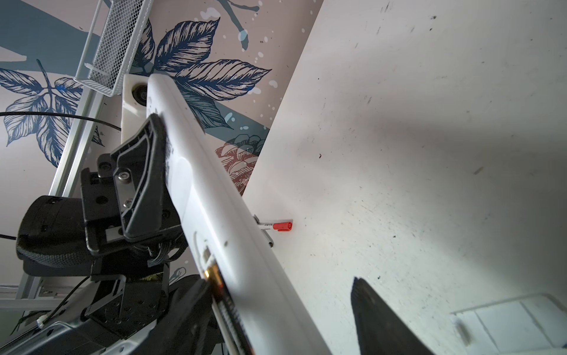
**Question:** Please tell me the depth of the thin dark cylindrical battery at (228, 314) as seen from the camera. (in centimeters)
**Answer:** Close to 8.1 centimetres.

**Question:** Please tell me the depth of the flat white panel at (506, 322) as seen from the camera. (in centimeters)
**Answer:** Close to 13.5 centimetres.

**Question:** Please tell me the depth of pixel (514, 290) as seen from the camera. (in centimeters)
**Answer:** Close to 13.6 centimetres.

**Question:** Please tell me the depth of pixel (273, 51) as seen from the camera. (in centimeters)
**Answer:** Close to 54.7 centimetres.

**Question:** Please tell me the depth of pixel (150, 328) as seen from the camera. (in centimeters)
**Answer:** Close to 24.2 centimetres.

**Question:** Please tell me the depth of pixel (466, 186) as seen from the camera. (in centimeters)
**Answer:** Close to 17.3 centimetres.

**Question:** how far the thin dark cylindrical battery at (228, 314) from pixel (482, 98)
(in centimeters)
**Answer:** Best guess: 25.7 centimetres.

